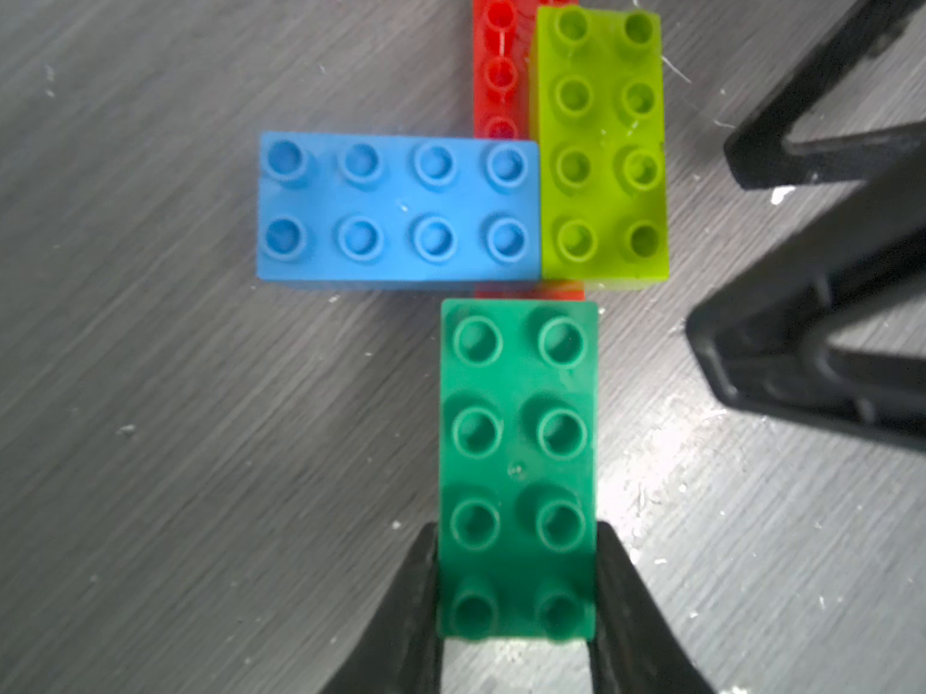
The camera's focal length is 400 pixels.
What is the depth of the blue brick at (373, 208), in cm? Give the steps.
Actual span ~ 6.1 cm
Edges: (258, 206), (539, 213)
Apparent span = sqrt((539 - 258)**2 + (213 - 206)**2) = 281 px
Depth = focal length * actual span / apparent span = 400 * 6.1 / 281 = 8.7 cm
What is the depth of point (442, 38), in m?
0.134
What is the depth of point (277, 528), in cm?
11.9
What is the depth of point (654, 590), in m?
0.130
